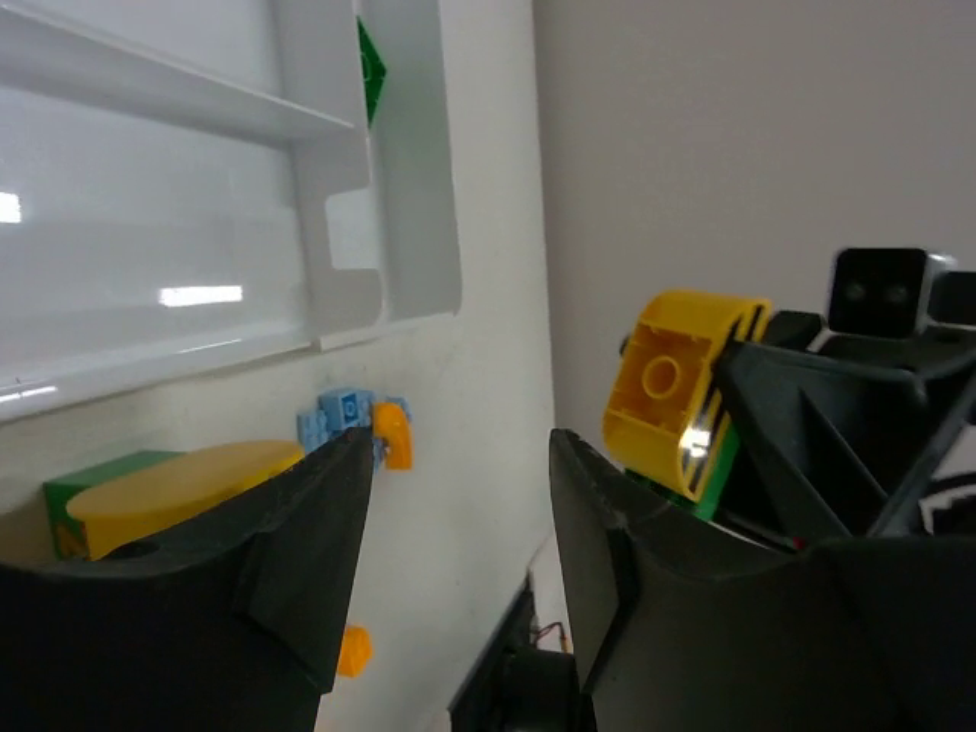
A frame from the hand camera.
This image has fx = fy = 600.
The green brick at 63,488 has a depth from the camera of 0.154 m.
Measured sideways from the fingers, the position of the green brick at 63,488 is 0.106 m to the left.
